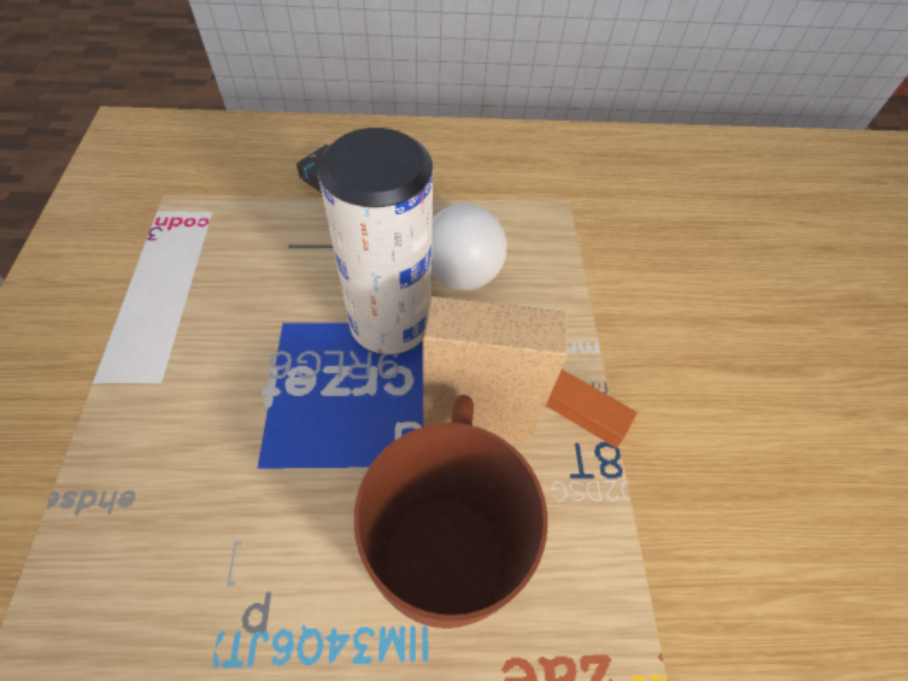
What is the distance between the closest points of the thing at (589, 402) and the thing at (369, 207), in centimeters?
8.0

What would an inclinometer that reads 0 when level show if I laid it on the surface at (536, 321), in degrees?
0

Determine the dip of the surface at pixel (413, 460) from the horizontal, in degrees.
88

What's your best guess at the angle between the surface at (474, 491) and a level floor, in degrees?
84

